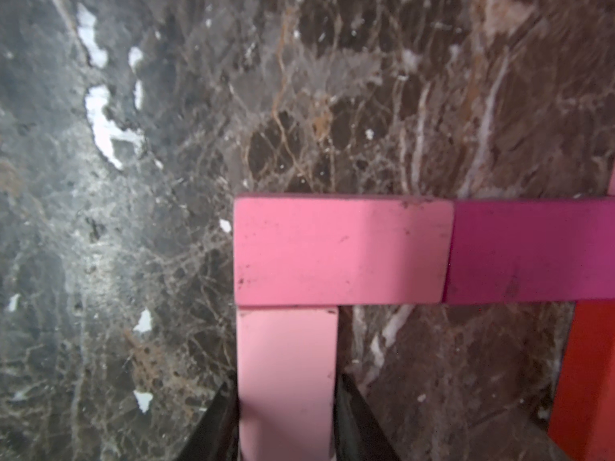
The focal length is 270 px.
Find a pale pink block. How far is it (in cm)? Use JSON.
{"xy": [287, 344], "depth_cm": 8.0}
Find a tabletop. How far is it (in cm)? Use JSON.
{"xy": [49, 236], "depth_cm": 8.3}
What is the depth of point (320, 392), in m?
0.083
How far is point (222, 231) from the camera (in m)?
0.086
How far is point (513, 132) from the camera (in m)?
0.086
